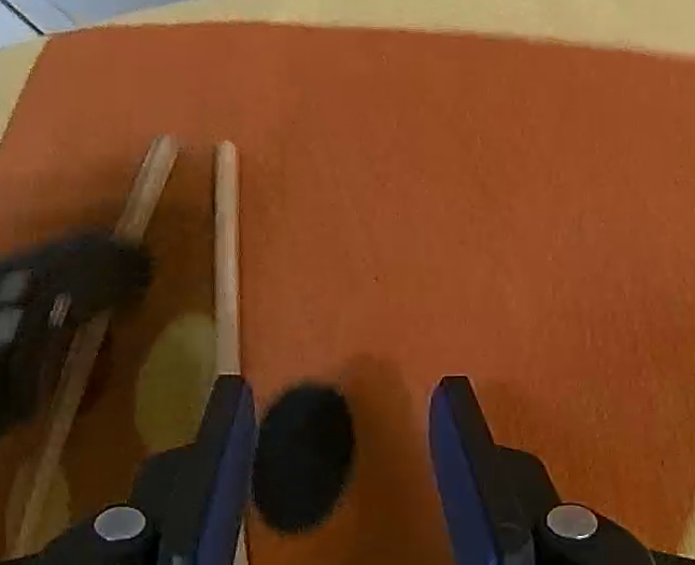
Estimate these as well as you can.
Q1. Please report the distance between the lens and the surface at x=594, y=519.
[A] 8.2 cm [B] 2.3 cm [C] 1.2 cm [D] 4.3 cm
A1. A

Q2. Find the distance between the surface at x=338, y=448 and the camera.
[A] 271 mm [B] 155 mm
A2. B

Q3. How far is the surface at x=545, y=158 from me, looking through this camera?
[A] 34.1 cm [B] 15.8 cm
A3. B

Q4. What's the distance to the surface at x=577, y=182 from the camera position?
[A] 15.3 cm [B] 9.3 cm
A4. A

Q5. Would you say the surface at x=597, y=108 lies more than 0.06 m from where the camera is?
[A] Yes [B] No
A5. A

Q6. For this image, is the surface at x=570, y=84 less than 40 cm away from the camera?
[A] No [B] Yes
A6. B

